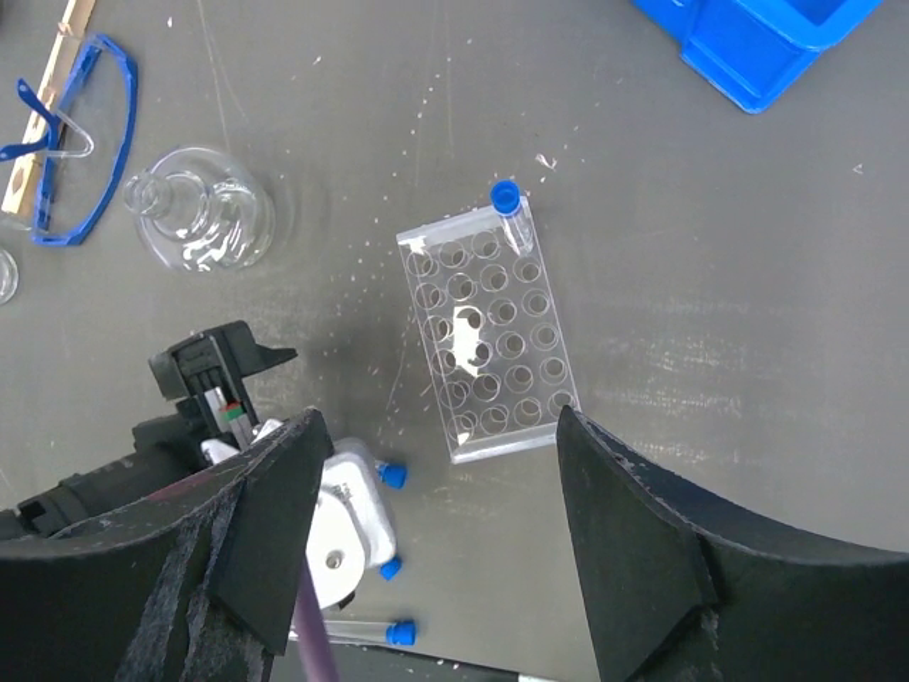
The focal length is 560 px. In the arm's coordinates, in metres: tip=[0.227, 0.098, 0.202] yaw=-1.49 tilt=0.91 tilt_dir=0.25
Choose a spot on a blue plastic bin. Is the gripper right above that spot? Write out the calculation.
Blue plastic bin: pixel (749, 46)
Spot straight below the gripper: (509, 387)
Gap right in the picture ≈ 0.120 m
Gap up in the picture ≈ 0.166 m
Picture right, in the arm's axes = (cos(yaw), sin(yaw)) = (cos(-1.49), sin(-1.49)) = (0.081, -0.997)
Picture up, in the arm's axes = (-sin(yaw), cos(yaw)) = (0.997, 0.081)
Move = gap right × picture right + gap up × picture up = 0.120 × (0.081, -0.997) + 0.166 × (0.997, 0.081) = (0.175, -0.106) m
Target = tip + move = (0.227, 0.098) + (0.175, -0.106) = (0.402, -0.008) m
Length of the move = √(0.175² + (-0.106)²) = 0.205 m
Lined up (within 0.02 m)? 0.205 ≥ 0.02, so no
